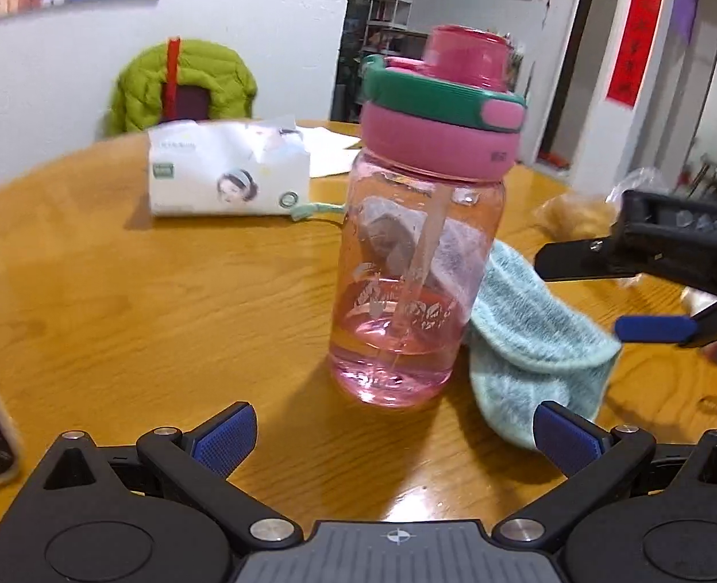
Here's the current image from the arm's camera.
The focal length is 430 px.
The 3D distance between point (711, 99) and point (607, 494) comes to four thousand four hundred eighty-seven millimetres.
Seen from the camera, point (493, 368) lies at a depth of two hundred twenty-two millimetres.
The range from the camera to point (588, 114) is two thousand four hundred ninety-two millimetres.
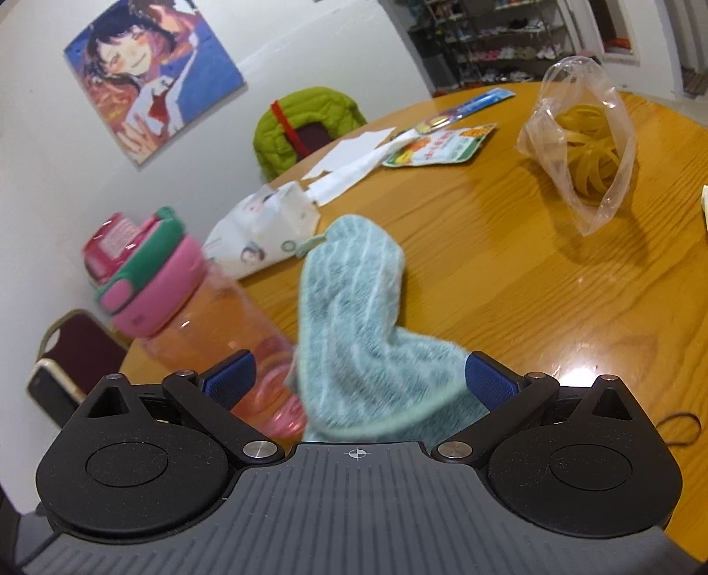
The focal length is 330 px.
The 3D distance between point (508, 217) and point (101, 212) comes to one thousand nine hundred eight millimetres.
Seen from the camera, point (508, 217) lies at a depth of two hundred eighty-three millimetres.
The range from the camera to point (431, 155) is four hundred seventeen millimetres.
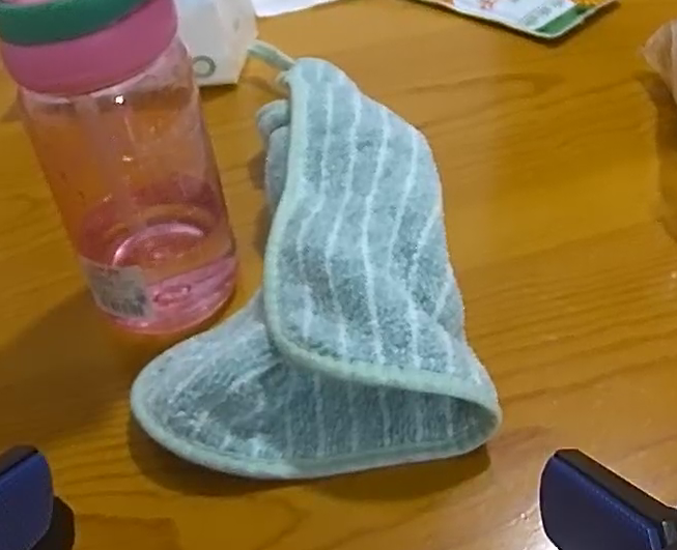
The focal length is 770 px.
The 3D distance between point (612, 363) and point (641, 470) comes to fifty-five millimetres.
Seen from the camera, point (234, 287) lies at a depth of three hundred sixty-eight millimetres.
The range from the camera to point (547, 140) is four hundred forty-one millimetres.
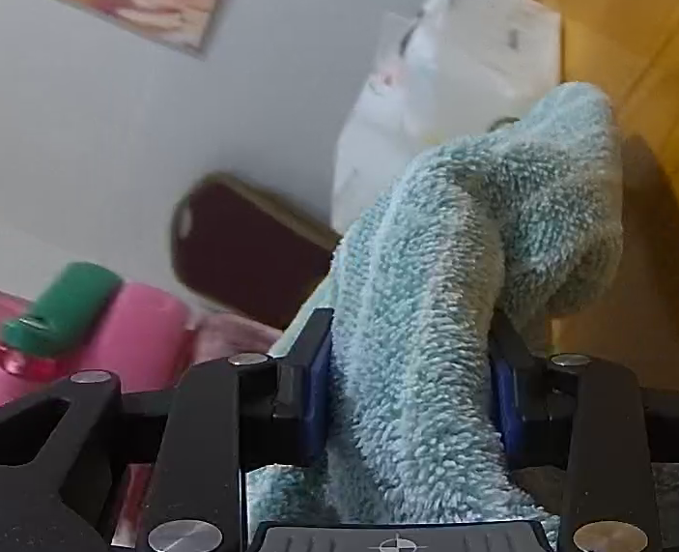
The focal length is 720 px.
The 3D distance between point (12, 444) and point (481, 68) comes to three hundred four millimetres.
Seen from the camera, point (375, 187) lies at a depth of four hundred nine millimetres.
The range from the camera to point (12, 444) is seventy-eight millimetres.
